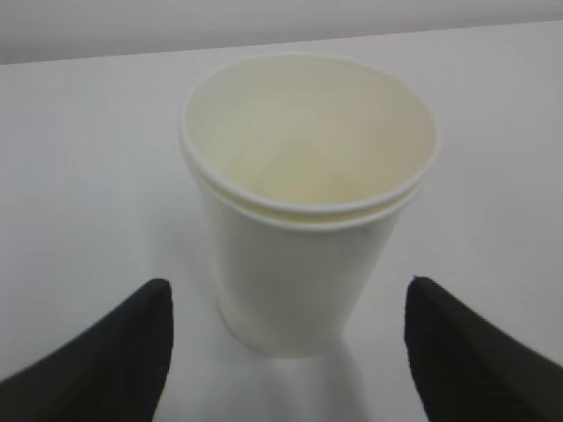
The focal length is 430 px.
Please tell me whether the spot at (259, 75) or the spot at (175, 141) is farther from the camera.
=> The spot at (175, 141).
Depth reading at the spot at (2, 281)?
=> 0.166 m.
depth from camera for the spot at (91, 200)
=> 0.200 m.
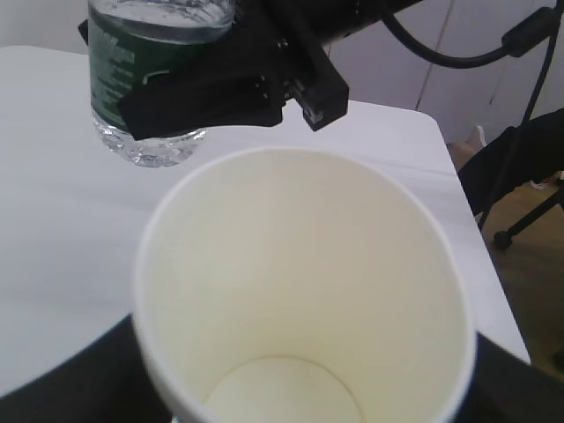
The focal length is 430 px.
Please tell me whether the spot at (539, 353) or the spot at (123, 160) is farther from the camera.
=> The spot at (539, 353).
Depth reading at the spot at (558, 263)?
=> 1.310 m.
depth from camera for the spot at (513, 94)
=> 1.653 m.
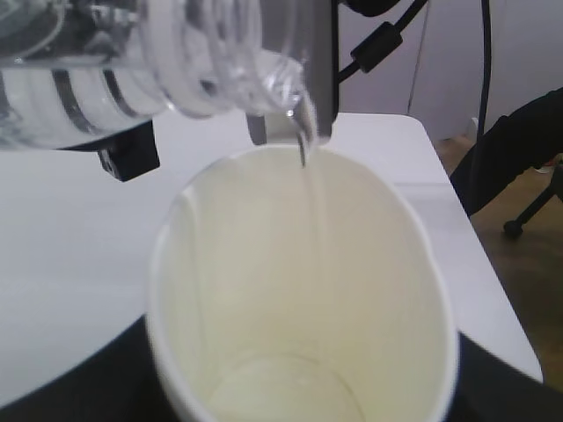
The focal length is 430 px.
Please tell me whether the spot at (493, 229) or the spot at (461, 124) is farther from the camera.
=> The spot at (461, 124).
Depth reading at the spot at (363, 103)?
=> 1.708 m.
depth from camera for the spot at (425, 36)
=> 1.560 m.
